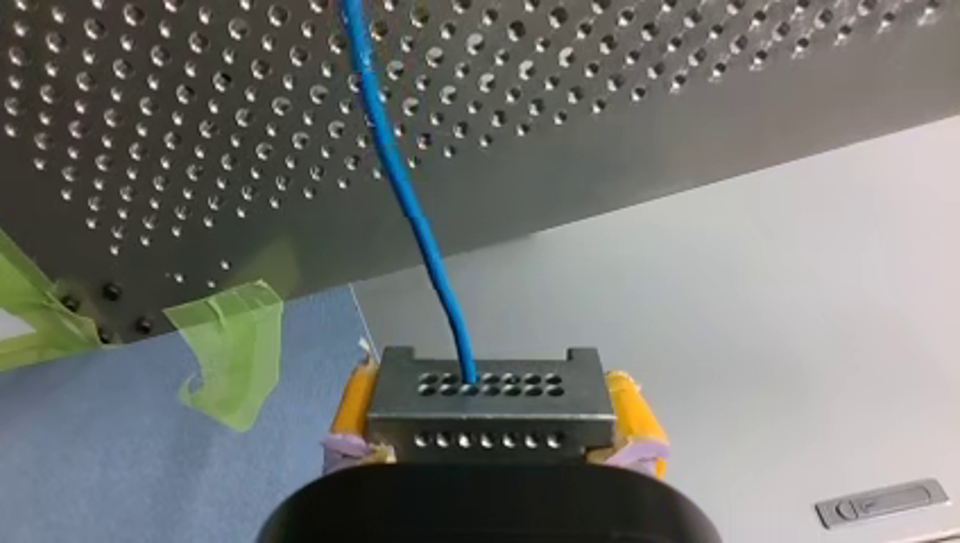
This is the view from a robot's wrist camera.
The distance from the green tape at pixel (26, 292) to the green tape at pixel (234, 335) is 0.119m.
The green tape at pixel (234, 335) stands 0.055m high.
